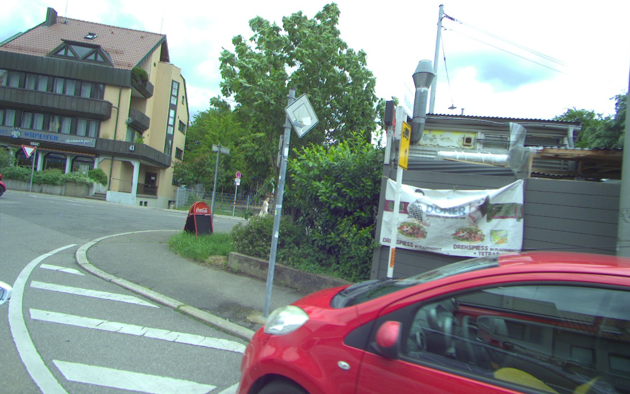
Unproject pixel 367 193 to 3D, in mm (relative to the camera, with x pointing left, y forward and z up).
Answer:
(-872, 5547, 197)

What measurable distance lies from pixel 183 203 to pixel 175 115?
11.4 meters

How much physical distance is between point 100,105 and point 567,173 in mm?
29333

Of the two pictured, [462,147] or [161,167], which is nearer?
[462,147]

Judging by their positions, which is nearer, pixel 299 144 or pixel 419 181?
pixel 419 181

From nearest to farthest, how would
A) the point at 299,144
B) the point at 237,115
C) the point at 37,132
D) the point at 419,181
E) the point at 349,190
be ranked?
the point at 419,181 → the point at 349,190 → the point at 237,115 → the point at 299,144 → the point at 37,132

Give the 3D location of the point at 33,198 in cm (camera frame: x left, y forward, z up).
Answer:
(1494, 1713, 38)

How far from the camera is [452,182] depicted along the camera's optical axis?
4562 millimetres

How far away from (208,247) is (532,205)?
6.06m

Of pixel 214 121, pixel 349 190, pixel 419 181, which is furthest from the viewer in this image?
pixel 214 121

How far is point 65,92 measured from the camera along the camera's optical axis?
83.0ft

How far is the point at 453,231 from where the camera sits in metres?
4.43

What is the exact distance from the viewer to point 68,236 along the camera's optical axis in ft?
27.0

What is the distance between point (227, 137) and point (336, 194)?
31606 mm

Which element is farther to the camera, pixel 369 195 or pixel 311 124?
pixel 369 195

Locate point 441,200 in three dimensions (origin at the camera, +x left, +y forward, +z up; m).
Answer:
(-1.77, 4.60, 0.07)

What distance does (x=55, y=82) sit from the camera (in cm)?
2549

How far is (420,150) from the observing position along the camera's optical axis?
6.63m

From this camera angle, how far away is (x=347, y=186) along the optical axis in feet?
18.4

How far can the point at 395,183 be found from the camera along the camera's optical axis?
16.1 ft

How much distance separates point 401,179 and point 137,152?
26.0 metres

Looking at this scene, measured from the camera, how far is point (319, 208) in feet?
20.3

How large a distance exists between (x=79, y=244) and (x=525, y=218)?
344 inches
